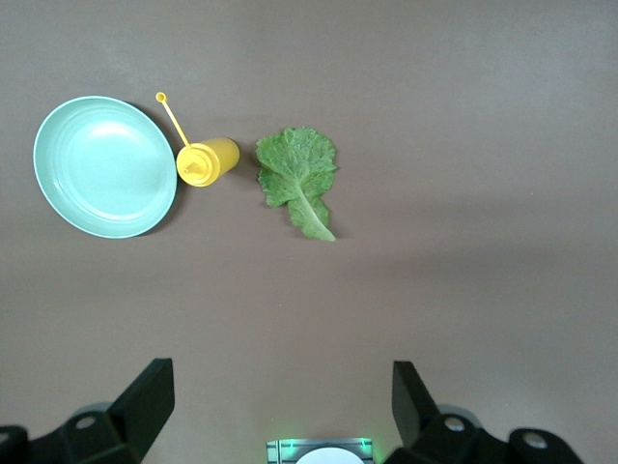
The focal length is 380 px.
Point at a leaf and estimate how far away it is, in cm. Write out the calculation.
Position in the image: (296, 171)
Endpoints: (296, 128), (296, 225)
Span in pixels = 225 − 128 = 97 px
Actual span ≈ 13.9 cm
Depth = focal length × actual span / span in pixels = 380 × 13.9 / 97 = 54.5 cm
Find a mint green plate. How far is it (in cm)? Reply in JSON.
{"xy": [103, 159], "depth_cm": 53.7}
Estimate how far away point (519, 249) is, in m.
0.591
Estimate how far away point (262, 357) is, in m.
0.642
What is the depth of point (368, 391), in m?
0.665
